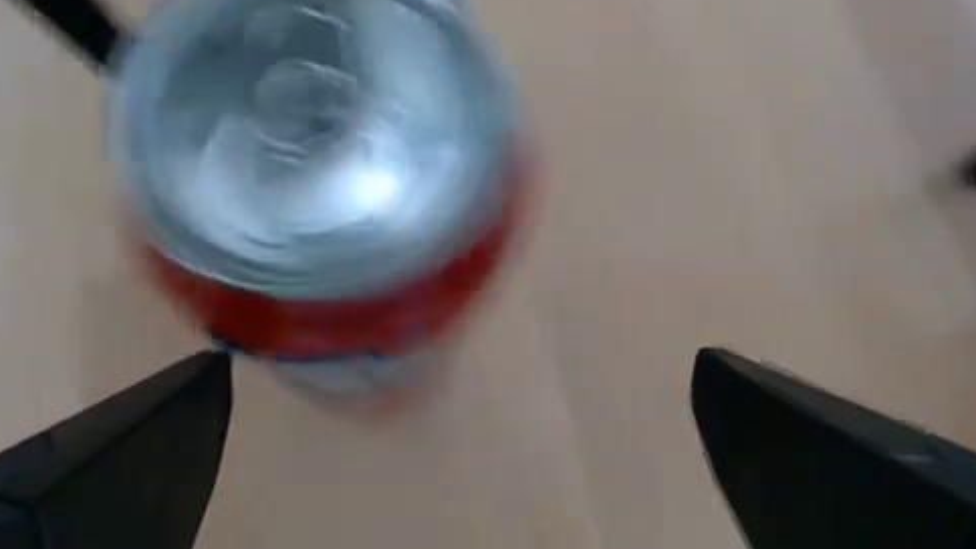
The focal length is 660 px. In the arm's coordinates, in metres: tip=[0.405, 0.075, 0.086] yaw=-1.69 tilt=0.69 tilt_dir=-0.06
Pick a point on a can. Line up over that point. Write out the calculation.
Can: pixel (317, 146)
Spot straight below the gripper: (455, 428)
Error right in the image ≈ -0.021 m
Error up in the image ≈ 0.026 m
Image right, in the arm's axes = (cos(yaw), sin(yaw)) = (cos(-1.69), sin(-1.69)) = (-0.119, -0.993)
Image up, in the arm's axes = (-sin(yaw), cos(yaw)) = (0.993, -0.119)
Move = error right × image right + error up × image up = -0.021 × (-0.119, -0.993) + 0.026 × (0.993, -0.119) = (0.028, 0.018) m
New position = tip + move = (0.405, 0.075) + (0.028, 0.018) = (0.433, 0.093) m
Distance to move = √(0.028² + 0.018²) = 0.033 m
Lined up before moving (within 0.02 m)? 0.033 ≥ 0.02, so no
